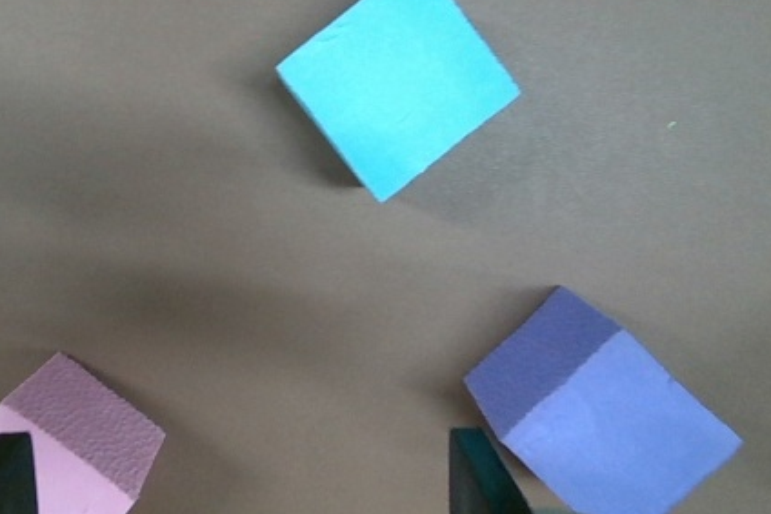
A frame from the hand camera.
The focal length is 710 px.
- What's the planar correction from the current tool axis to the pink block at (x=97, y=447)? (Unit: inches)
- left by 2.4 inches, down by 2.0 inches
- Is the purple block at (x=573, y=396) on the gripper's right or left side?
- right
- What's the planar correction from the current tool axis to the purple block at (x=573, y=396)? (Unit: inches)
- right by 4.3 inches, down by 0.9 inches
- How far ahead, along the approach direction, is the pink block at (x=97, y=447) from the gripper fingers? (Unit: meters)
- 0.094 meters
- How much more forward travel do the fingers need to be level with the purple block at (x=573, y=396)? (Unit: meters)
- 0.076 meters
